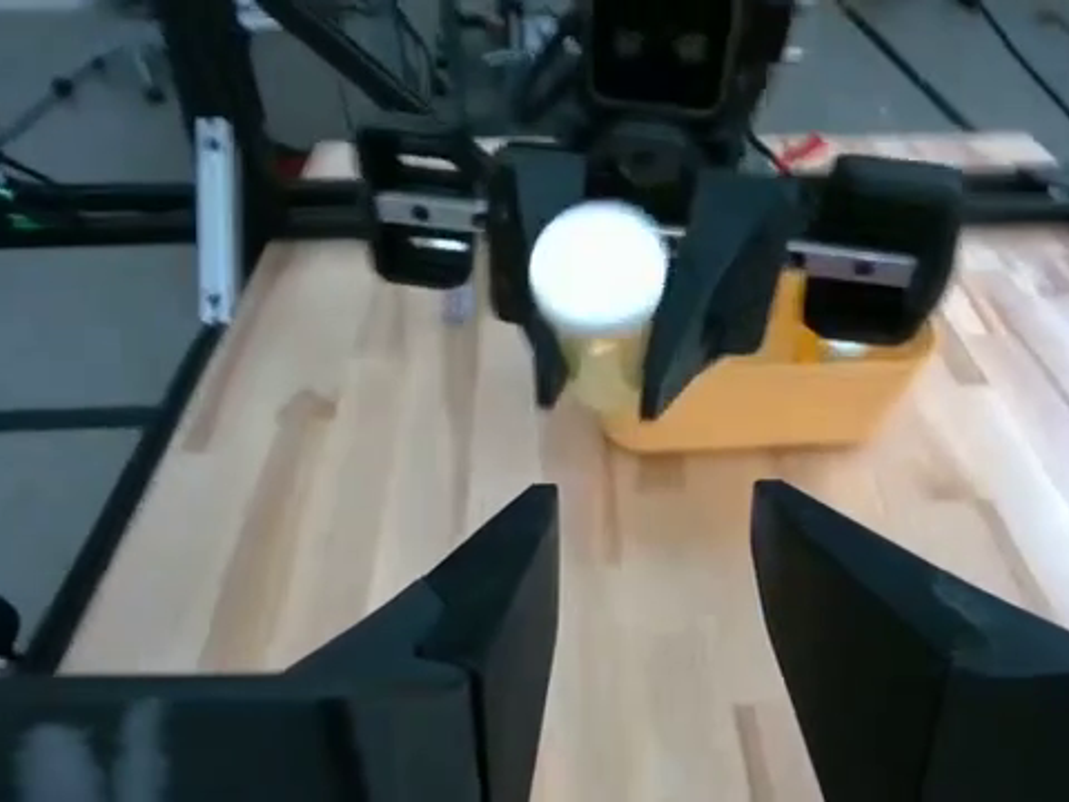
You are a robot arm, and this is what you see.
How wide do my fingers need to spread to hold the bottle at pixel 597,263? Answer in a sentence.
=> To grasp the bottle at pixel 597,263, the gripper must open about 2.3 centimeters.
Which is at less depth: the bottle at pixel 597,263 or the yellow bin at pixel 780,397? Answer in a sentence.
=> For the bottle at pixel 597,263 versus the yellow bin at pixel 780,397, closer to the camera is the bottle.
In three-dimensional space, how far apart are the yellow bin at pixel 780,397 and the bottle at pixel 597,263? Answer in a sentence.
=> The segment joining the yellow bin at pixel 780,397 and the bottle at pixel 597,263 has a length of 28.3 centimeters.
